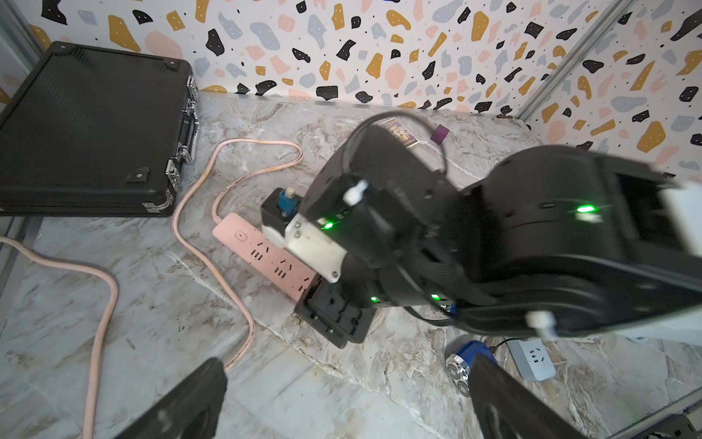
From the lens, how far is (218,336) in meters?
0.315

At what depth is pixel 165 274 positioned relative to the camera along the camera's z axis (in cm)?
33.4

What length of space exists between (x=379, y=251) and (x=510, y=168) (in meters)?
0.084

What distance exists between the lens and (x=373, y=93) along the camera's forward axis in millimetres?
640

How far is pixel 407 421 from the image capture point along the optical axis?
0.320 m

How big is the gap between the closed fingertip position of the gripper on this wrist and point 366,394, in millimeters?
276

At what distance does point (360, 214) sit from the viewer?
12.6cm

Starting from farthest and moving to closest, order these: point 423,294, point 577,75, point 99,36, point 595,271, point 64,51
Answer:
point 577,75 > point 99,36 > point 64,51 > point 423,294 > point 595,271

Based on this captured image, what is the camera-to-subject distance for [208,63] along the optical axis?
0.496 meters

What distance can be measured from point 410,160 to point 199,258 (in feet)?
1.113

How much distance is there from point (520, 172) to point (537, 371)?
1.239 ft

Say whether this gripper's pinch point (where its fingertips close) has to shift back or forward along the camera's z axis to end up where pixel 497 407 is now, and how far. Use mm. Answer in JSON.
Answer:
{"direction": "back", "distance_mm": 20}

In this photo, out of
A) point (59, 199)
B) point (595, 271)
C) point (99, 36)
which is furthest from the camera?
point (99, 36)

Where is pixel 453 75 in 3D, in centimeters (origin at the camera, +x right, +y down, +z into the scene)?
(28.5, -37.9, 65.3)

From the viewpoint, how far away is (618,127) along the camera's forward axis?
61.4 cm

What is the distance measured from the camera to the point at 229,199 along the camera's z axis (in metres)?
0.409

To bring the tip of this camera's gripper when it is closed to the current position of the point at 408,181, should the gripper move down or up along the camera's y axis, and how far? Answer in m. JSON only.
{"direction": "up", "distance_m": 0.073}

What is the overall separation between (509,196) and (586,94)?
2.783 feet

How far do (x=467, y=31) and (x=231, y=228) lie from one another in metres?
0.652

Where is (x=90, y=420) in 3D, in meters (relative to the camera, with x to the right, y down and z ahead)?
(-0.265, 0.185, 0.252)

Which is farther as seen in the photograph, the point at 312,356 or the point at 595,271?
the point at 312,356

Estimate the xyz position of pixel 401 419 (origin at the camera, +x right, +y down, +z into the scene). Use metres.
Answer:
(0.072, 0.232, 0.320)

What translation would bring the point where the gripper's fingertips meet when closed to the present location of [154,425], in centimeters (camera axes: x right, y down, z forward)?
(-5.0, -0.3, -3.2)

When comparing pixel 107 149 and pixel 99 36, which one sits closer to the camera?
pixel 107 149

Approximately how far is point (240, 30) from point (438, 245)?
55.6 cm

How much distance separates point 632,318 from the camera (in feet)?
0.323

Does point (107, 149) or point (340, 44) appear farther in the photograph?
point (340, 44)
